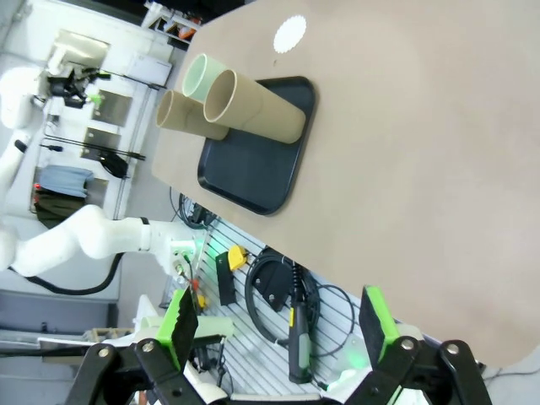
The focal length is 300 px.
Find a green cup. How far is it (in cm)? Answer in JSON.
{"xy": [199, 69], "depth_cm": 53.4}
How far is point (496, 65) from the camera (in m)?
0.274
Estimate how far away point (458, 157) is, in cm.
31.3
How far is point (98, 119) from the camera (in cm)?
349.4
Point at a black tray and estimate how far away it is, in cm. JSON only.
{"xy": [250, 169], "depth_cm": 60.5}
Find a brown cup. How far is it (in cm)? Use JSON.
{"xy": [239, 103], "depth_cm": 40.4}
